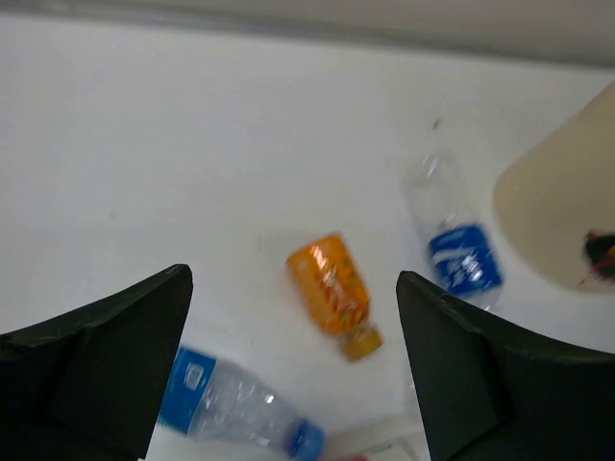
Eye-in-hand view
If I drew a straight line from the blue-labelled bottle at pixel x=237, y=403 to the orange bottle at pixel x=321, y=268, how long would it be? Give it in mm.
approximately 145 mm
What would the orange bottle at pixel x=321, y=268 measure tip to tip? Give it in mm.
approximately 115 mm
What would you say the width of the orange bottle at pixel x=321, y=268 is? Give it in mm.
approximately 57 mm
